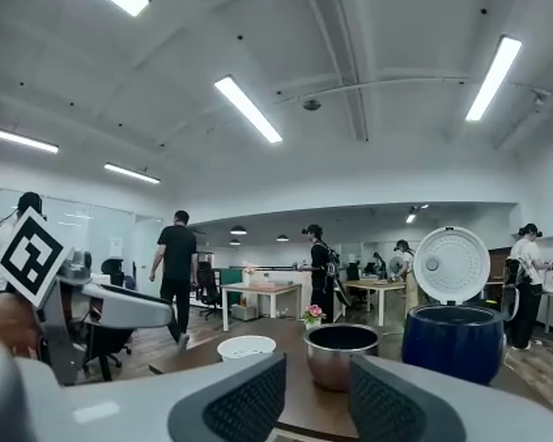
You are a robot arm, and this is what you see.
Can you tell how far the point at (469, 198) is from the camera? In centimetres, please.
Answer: 224.7 cm
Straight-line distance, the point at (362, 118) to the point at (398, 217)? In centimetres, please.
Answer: 329.4 cm
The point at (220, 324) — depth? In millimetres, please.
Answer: 3236 mm
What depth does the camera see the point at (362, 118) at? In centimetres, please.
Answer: 281.3 cm
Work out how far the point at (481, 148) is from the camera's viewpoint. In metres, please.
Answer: 2.251 m
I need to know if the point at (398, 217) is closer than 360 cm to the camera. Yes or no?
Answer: no
